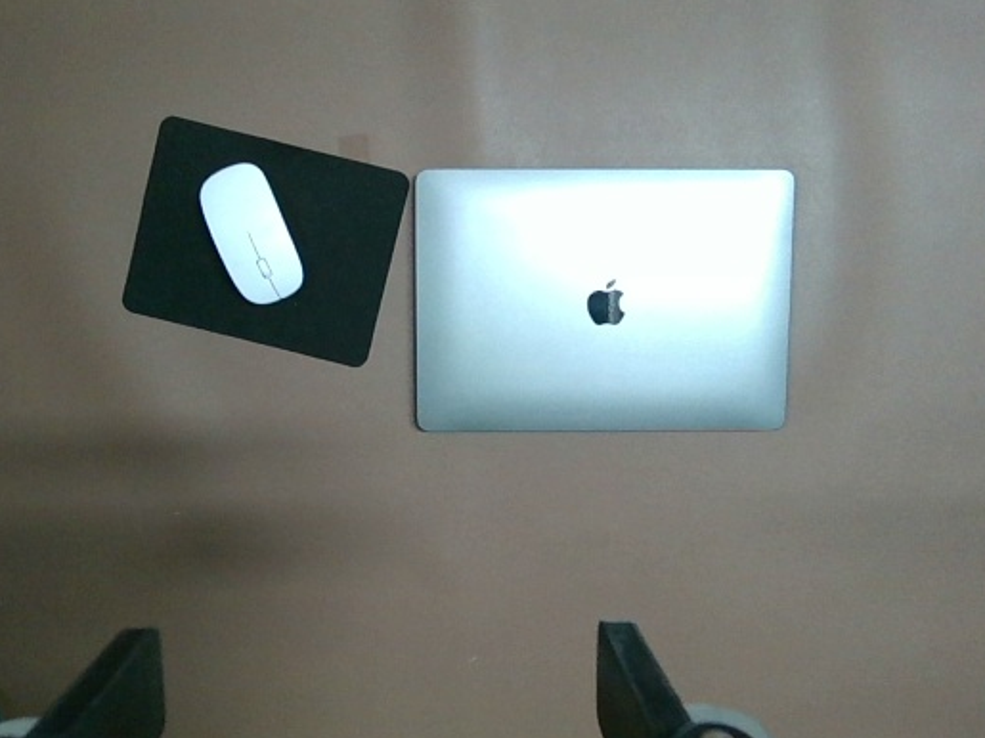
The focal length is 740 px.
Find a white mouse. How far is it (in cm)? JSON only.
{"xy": [247, 228], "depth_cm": 58.1}
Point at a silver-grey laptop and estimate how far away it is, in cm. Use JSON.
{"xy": [591, 299], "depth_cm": 59.8}
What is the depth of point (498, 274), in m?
0.60
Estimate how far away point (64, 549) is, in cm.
62.8
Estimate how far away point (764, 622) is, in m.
0.63
